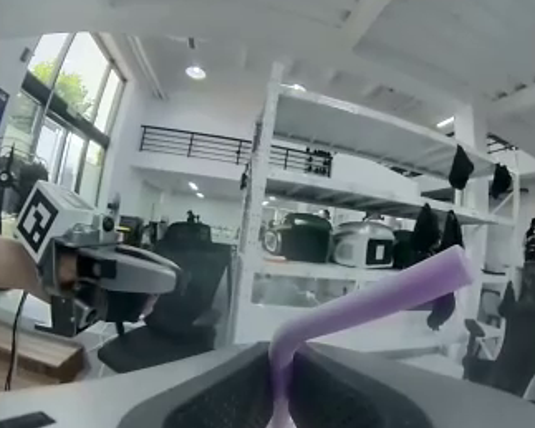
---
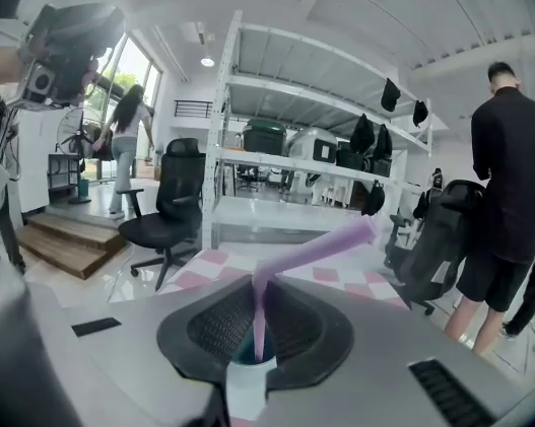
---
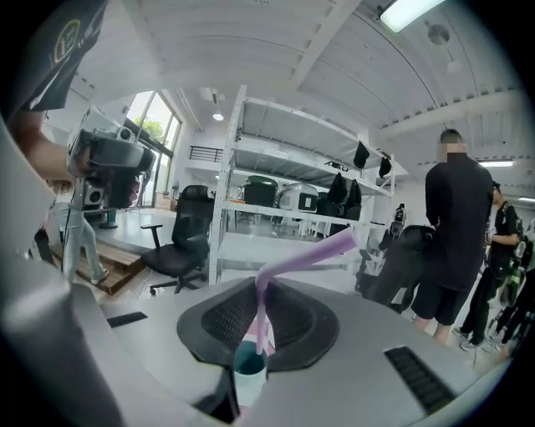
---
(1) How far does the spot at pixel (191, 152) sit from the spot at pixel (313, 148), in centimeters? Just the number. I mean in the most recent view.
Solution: 682
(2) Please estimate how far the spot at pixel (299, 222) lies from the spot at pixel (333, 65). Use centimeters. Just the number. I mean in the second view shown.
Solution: 122
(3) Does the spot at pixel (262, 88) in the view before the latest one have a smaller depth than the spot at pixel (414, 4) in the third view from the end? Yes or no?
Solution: Yes.
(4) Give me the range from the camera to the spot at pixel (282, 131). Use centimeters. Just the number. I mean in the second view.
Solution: 92
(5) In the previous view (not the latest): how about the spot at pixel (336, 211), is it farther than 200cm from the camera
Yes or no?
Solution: No.
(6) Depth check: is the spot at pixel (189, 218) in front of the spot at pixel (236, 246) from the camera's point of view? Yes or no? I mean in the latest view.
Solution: No.
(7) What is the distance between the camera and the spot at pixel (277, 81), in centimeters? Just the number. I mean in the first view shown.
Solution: 113
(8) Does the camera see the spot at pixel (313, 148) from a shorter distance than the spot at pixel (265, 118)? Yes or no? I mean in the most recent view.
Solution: No.
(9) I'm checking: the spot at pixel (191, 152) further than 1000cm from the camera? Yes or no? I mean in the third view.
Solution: No.
